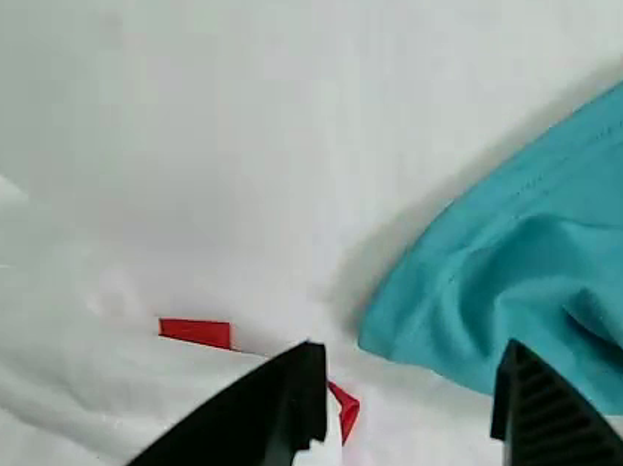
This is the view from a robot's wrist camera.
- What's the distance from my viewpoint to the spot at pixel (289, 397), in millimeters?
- About 118 mm.
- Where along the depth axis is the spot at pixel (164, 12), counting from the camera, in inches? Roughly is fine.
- Estimated at 12 in.
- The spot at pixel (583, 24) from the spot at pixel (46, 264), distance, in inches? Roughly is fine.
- Close to 9 in.
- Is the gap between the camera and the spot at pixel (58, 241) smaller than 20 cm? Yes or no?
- no
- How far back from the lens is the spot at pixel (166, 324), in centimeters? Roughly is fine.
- It's about 28 cm away.
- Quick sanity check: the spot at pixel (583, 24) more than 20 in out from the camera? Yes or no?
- no
